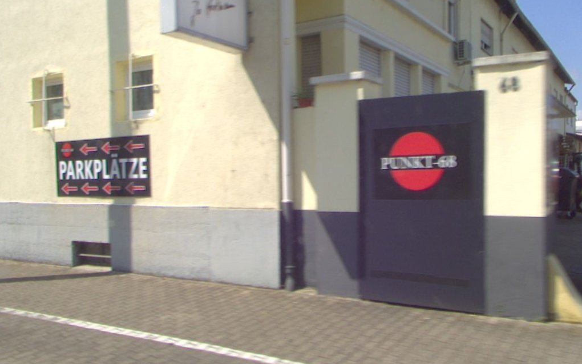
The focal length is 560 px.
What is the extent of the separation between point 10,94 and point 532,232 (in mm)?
8098

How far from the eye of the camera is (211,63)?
694cm

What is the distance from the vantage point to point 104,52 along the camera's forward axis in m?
7.97

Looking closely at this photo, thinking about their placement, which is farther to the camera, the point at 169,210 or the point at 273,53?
the point at 169,210

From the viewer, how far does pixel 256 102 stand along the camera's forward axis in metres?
6.60

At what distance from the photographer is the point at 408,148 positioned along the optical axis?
18.3 feet

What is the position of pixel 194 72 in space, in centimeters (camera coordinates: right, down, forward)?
(-122, -133, 706)

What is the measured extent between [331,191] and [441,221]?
4.12 feet

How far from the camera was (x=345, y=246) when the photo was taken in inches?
236

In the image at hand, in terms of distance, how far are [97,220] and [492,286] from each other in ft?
17.9

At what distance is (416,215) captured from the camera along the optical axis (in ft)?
18.2

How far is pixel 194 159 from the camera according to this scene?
7.11 m

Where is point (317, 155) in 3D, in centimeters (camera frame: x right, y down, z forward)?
(29, -28, 619)

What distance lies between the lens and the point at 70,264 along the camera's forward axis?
8348mm

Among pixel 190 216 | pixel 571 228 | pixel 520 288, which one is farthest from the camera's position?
pixel 571 228

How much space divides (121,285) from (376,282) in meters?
3.26

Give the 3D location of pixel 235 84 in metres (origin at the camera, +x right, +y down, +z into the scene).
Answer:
(-0.67, -1.13, 6.76)

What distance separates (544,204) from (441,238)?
950 mm

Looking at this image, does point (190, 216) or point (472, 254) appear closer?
point (472, 254)

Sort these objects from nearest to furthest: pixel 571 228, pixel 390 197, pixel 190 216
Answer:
pixel 390 197 < pixel 190 216 < pixel 571 228

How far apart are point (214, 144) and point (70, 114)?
2818 millimetres

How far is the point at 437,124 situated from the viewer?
17.8ft

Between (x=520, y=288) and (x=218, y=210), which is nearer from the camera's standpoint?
(x=520, y=288)
